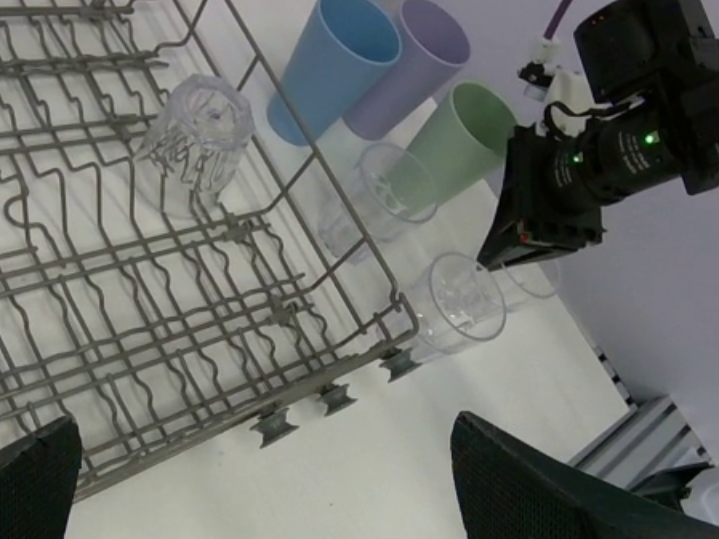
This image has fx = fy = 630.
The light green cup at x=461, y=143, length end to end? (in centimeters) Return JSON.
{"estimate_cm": 13.2}

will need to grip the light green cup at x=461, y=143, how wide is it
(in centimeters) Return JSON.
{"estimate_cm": 7.3}

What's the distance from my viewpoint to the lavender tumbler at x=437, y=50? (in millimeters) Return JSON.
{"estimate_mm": 634}

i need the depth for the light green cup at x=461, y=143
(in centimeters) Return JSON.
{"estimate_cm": 56.1}

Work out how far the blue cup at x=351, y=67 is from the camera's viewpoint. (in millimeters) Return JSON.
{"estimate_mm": 533}

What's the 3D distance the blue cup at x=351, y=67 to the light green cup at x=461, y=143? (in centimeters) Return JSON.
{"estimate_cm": 12.0}

